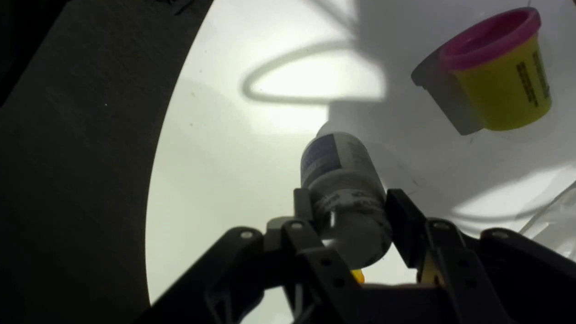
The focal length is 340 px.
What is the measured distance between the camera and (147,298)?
1386 mm

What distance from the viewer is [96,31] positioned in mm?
1028

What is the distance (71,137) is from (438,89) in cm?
127.5

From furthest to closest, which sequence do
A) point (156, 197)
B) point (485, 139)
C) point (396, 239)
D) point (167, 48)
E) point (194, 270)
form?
point (167, 48), point (156, 197), point (485, 139), point (396, 239), point (194, 270)

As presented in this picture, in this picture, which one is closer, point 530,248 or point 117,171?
point 530,248

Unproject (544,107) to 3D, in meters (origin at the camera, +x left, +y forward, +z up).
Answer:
(-0.143, 0.187, 0.030)

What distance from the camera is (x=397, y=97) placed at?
0.774ft

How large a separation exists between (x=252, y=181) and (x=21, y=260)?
1.651m

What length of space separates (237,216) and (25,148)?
4.271 feet

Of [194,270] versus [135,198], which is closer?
[194,270]

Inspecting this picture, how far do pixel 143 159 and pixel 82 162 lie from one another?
0.242 metres

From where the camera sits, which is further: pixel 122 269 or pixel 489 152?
pixel 122 269

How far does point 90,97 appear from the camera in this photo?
3.635 ft

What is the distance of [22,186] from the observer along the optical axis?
1286 millimetres

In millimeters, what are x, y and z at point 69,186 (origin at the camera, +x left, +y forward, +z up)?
(813, 1249, -92)

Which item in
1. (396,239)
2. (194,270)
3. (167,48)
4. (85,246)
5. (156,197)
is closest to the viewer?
(194,270)

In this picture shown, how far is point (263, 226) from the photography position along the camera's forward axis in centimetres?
29.4

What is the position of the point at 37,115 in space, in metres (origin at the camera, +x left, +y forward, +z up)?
(0.866, 1.165, 0.160)

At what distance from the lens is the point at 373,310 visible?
77mm

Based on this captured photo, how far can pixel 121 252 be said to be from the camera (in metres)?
1.321

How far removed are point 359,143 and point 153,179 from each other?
192 mm

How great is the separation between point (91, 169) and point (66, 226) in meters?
0.308

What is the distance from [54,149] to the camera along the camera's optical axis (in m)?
1.201
